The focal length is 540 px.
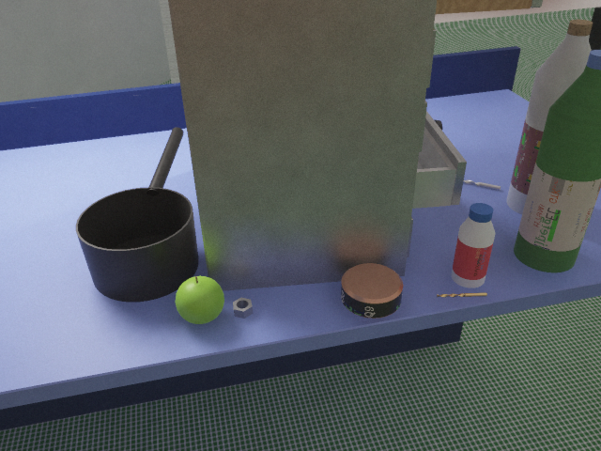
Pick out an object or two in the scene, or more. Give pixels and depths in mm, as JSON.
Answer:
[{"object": "pot", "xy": [141, 228], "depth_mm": 901}, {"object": "bottle", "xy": [473, 247], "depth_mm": 758}, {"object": "nut", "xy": [242, 311], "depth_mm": 743}]

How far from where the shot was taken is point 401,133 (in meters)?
0.69

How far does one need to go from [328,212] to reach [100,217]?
0.37 metres

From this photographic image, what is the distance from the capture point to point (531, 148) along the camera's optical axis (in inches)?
35.12

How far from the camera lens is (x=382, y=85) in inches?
25.54

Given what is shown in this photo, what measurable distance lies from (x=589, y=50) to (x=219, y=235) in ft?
1.97

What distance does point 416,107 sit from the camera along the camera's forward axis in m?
0.67

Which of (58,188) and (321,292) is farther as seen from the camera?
(58,188)

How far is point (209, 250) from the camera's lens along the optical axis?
0.76 meters

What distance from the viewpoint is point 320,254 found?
2.560ft

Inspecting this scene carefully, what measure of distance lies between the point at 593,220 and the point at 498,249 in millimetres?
197

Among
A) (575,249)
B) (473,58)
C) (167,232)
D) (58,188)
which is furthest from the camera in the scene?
(473,58)

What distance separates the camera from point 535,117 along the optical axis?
0.87 metres

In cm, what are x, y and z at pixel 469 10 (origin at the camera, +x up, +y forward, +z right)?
(24.8, 63.7, 19.4)

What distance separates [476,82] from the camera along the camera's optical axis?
1405 mm

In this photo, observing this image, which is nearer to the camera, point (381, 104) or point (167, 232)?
point (381, 104)

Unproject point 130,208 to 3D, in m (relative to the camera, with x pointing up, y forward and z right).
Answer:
(0.028, 0.875, -0.277)

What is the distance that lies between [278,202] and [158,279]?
209mm
